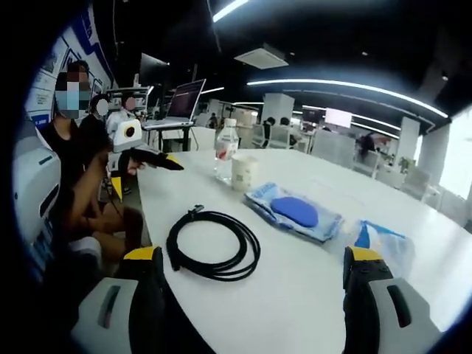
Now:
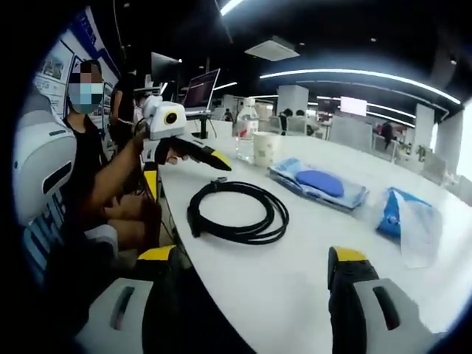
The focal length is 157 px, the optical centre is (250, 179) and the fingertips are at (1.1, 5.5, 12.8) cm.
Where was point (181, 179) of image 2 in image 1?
[160, 199]
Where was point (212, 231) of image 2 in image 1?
[189, 267]
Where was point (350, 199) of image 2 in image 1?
[323, 230]
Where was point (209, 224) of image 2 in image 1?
[186, 260]
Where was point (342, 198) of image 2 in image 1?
[315, 229]
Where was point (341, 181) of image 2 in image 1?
[316, 208]
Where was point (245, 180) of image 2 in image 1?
[221, 209]
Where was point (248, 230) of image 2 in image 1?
[221, 265]
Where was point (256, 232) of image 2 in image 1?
[229, 267]
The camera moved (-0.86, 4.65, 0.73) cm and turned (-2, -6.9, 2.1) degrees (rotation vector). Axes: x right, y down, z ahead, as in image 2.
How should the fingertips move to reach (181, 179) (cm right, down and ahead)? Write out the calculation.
Match in image 1: (160, 199)
Lens distortion: too large to triangulate
Depth ≈ 30.5 cm
Right of the camera ≈ -14.3 cm
Down from the camera ≈ -0.1 cm
Offset = (right, down, depth) − fingertips = (-14.3, -0.1, 30.5) − (1.1, 5.5, 12.8) = (-15.4, -5.6, 17.7) cm
Between the fingers? no
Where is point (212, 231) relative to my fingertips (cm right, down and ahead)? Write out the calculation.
Match in image 1: (189, 267)
Lens distortion: too large to triangulate
Depth ≈ 16.1 cm
Right of the camera ≈ -4.2 cm
Down from the camera ≈ 5.6 cm
Offset = (right, down, depth) − fingertips = (-4.2, 5.6, 16.1) − (1.1, 5.5, 12.8) = (-5.3, 0.1, 3.3) cm
Between the fingers? no
